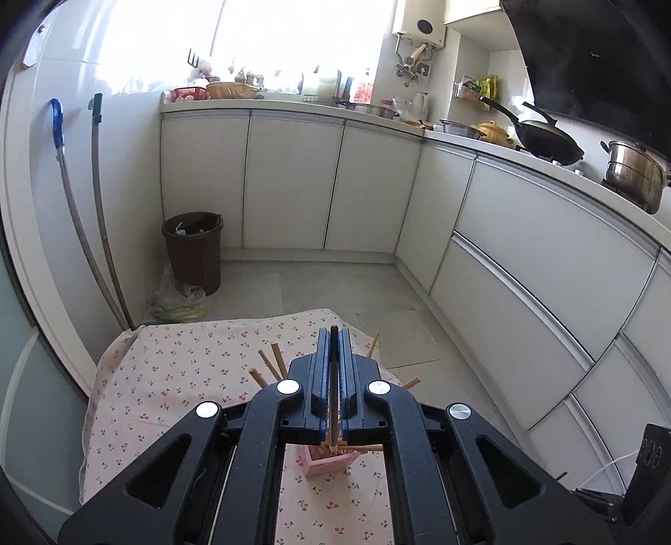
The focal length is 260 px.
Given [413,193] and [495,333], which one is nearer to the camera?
[495,333]

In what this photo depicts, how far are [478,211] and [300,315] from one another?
70.0 cm

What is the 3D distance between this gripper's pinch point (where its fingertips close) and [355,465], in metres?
0.33

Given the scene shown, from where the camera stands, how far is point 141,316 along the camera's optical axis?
0.77 metres

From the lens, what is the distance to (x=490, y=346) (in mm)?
740

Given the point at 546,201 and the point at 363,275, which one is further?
the point at 363,275

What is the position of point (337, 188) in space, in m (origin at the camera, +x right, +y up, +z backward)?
(0.010, 0.387, -1.137)

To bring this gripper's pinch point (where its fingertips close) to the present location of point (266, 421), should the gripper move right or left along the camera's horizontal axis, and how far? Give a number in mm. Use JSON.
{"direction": "left", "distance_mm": 18}

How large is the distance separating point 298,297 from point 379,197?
0.61 m

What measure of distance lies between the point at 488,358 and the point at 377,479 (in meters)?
0.64

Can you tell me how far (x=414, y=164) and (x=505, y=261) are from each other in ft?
2.25

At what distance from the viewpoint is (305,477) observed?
298 millimetres

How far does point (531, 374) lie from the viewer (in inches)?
21.88

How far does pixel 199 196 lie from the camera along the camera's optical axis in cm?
99.4

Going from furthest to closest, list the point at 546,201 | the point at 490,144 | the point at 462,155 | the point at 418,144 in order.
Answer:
the point at 418,144, the point at 462,155, the point at 490,144, the point at 546,201

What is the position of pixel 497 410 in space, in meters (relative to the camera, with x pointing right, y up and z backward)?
(0.577, -0.486, -0.691)

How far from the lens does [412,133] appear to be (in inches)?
41.01

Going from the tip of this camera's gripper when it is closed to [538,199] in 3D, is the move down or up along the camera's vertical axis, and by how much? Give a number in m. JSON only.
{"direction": "up", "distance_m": 0.248}

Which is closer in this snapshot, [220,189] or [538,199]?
[538,199]

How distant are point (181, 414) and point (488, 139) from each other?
153.6 cm

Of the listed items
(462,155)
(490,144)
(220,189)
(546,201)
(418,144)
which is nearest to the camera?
(546,201)

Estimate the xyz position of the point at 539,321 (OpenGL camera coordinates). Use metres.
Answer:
(0.579, -0.135, -0.554)

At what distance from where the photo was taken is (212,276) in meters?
0.97

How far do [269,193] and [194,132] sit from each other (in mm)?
439

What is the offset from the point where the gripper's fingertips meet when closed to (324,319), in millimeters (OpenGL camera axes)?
(-24, -74, -478)

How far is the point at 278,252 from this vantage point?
1.26 metres

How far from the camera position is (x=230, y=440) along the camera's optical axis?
2.38 inches
